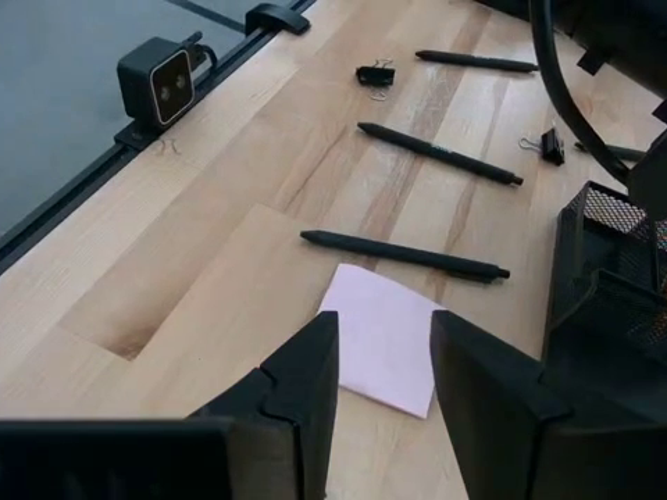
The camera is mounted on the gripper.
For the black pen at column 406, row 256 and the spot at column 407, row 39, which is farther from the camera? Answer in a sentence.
Given the black pen at column 406, row 256 and the spot at column 407, row 39, the farther one from the lens is the spot at column 407, row 39.
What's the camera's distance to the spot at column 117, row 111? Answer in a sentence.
The camera is separated from the spot at column 117, row 111 by 1554 millimeters.
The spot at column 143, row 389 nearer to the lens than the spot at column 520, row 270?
yes
